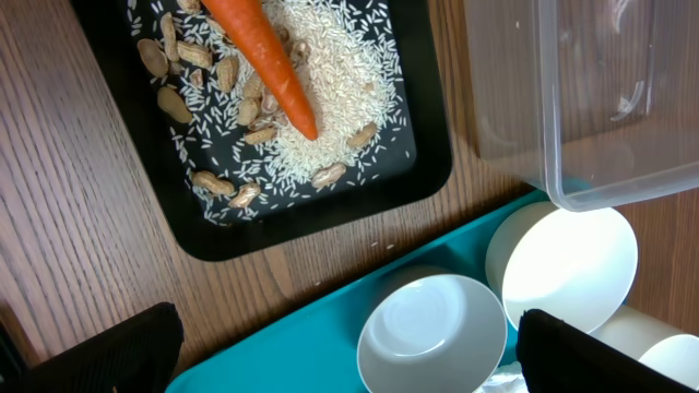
Prompt: how far to the carrot from gripper tips in each direction
In centimetres, please. Number only. Positive means right and up and forward.
Response: -6.3, 7.4, 15.2

Prompt: how far to the teal tray seen at <297, 356> from gripper tips in each direction
In centimetres, please. Number only. Use signs: + is right and up and forward.
Response: -4.5, -18.2, 14.0

Prompt: Does the TCP fall short of the black tray seen at <214, 243> after 30 cm along its heading?
Response: no

